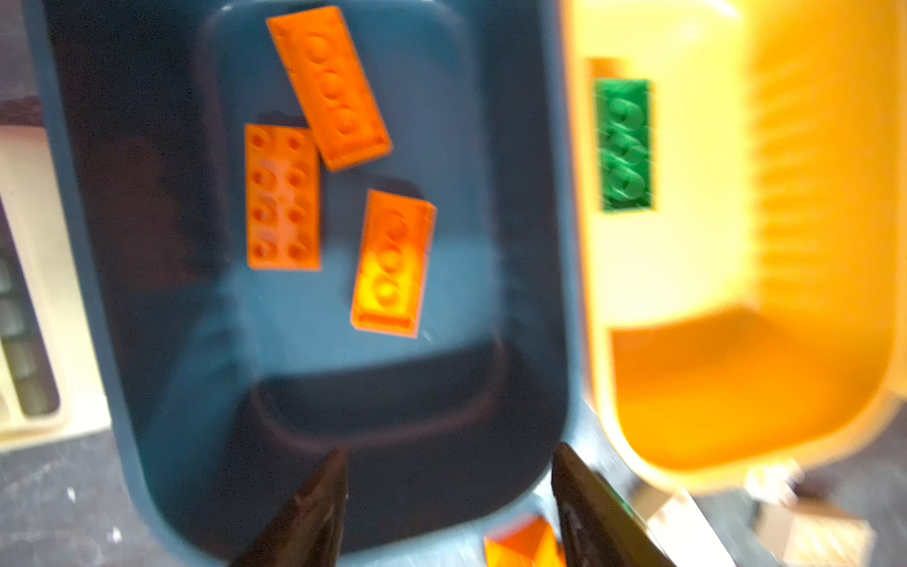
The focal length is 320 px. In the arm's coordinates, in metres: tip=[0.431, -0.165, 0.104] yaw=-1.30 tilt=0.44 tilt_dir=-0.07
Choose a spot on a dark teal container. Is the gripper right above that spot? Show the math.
Dark teal container: pixel (146, 294)
Going straight down, the gripper lands at: (426, 367)
Offset right in the picture ~ -0.106 m
Offset up in the picture ~ 0.046 m
Picture right, in the arm's axes = (cos(yaw), sin(yaw)) = (cos(-1.30), sin(-1.30)) = (0.267, -0.964)
Picture up, in the arm's axes = (-sin(yaw), cos(yaw)) = (0.964, 0.267)
Move = offset right * picture right + offset up * picture up = -0.106 * (0.267, -0.964) + 0.046 * (0.964, 0.267) = (0.016, 0.114) m
Target = tip + move = (0.431, -0.165) + (0.016, 0.114) = (0.447, -0.051) m
Length of the move = sqrt(0.016**2 + 0.114**2) = 0.115 m
Lined up (within 0.02 m)? 0.115 >= 0.02, so no
